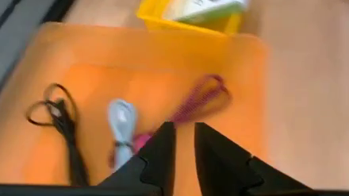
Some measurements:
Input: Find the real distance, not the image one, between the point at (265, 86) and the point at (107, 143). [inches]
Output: 7.5 inches
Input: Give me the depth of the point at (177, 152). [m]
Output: 0.269 meters.
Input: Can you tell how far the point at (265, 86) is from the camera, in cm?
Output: Roughly 30.1 centimeters.
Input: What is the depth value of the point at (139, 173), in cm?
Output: The camera is 6.4 centimeters from the point at (139, 173).
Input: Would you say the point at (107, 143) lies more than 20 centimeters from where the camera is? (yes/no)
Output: yes
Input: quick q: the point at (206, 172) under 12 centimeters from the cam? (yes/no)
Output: yes
